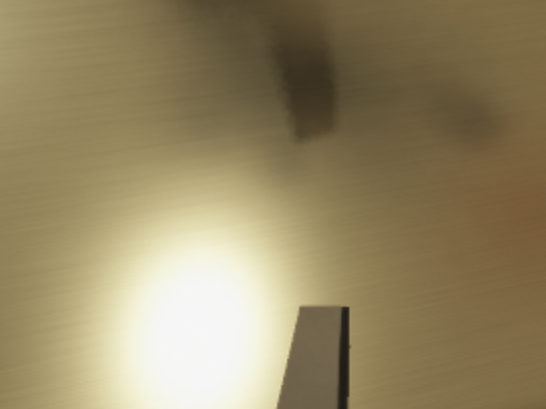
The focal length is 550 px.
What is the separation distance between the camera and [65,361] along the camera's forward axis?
0.142 m

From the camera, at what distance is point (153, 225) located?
0.127 m

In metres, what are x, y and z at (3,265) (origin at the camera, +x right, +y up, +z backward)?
(-0.055, -0.012, -0.128)

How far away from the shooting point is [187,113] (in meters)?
0.115

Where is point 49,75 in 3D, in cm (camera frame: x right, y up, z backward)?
(-4.1, 2.5, -10.9)

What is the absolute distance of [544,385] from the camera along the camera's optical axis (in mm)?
168

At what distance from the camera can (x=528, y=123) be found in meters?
0.123

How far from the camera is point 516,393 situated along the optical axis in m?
0.168

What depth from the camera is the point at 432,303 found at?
146mm

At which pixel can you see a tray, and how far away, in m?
(352, 115), 0.118 m

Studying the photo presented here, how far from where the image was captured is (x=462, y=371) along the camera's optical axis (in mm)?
160

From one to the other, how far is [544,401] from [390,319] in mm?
68
